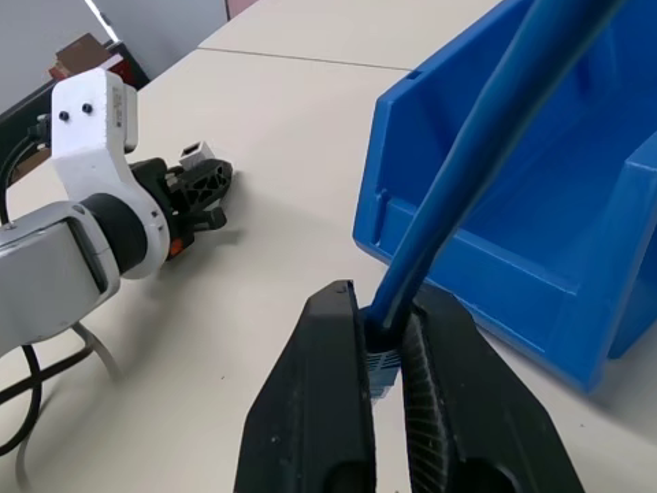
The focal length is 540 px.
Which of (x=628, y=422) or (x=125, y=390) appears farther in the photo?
(x=125, y=390)

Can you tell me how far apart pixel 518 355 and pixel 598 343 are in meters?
0.051

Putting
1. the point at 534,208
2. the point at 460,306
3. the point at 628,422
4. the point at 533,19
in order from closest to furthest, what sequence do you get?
the point at 533,19 < the point at 460,306 < the point at 628,422 < the point at 534,208

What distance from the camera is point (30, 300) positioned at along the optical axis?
0.252 metres

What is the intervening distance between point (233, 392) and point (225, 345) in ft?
0.103

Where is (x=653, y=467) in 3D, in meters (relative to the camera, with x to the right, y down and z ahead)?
(0.095, 0.065, 0.158)

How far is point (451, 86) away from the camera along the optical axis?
0.227 meters

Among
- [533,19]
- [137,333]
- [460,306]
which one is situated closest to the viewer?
[533,19]

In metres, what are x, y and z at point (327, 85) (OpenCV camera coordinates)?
(-0.001, -0.130, 0.437)

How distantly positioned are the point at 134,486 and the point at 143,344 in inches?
3.48

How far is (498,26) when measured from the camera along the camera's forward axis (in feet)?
0.753

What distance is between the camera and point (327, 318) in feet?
0.261

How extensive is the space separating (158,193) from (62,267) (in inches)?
3.15

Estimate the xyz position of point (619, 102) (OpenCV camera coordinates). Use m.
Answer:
(0.142, -0.070, 0.264)

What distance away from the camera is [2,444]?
0.299 m

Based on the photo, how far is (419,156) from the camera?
0.758 ft

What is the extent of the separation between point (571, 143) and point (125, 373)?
26.1 cm

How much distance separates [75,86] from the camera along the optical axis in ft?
1.016

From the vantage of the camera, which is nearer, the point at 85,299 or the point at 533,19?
the point at 533,19

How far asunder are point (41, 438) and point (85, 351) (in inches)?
2.12

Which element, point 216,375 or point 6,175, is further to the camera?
point 6,175

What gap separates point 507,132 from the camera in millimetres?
55

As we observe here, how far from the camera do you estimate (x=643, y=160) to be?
13.9cm
